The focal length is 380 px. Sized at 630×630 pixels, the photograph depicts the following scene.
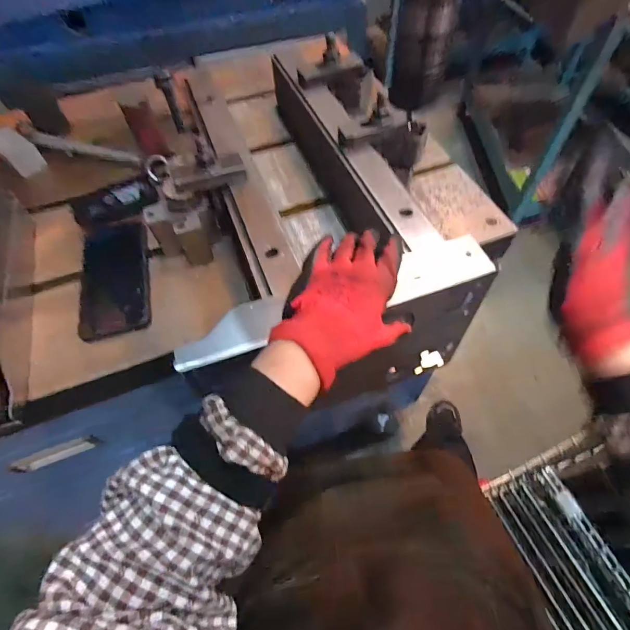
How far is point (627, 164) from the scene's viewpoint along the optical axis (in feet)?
4.544

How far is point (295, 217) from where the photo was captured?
514 mm

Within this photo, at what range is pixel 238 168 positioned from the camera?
43.7 centimetres

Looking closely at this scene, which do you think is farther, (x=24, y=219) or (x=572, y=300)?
(x=24, y=219)

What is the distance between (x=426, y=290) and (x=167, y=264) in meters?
0.320

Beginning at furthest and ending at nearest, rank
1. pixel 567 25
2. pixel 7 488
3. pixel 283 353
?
pixel 567 25 > pixel 7 488 > pixel 283 353

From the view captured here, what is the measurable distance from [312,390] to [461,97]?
2.066 meters

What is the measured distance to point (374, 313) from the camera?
306 mm

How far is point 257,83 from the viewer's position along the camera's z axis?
695mm

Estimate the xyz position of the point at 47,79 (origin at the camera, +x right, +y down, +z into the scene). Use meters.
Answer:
(-0.438, -0.385, 0.616)

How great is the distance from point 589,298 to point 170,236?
424 millimetres

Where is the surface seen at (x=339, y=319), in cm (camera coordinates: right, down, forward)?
(1.9, 0.3, 28.3)

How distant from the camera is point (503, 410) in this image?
118.1cm

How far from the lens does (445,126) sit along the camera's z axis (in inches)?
76.48

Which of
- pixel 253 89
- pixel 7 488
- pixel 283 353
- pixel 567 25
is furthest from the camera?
pixel 567 25

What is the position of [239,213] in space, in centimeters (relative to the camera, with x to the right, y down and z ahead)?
(-8.3, -11.1, 41.1)

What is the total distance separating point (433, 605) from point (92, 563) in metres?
0.352

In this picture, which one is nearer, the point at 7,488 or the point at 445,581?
the point at 445,581

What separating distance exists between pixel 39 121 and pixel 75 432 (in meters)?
0.518

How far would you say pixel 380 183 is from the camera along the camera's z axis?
0.426 metres

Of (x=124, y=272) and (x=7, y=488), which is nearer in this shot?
(x=124, y=272)

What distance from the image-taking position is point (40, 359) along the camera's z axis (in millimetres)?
415

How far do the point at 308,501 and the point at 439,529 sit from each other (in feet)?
0.589
